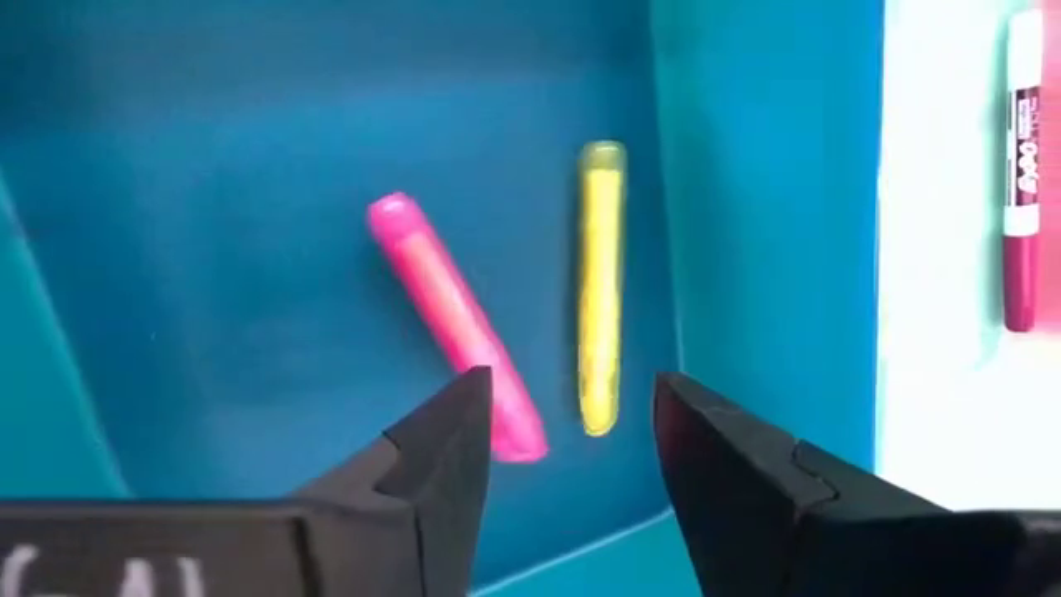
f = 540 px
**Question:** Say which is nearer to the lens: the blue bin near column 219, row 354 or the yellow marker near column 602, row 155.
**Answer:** Should be the blue bin.

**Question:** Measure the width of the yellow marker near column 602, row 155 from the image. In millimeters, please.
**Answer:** I'd put it at 12 millimeters.

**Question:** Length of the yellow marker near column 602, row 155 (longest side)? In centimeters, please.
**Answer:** Around 8.9 centimeters, longest side.

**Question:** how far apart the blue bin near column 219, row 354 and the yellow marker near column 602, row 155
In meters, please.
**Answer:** Somewhere around 0.116 meters.

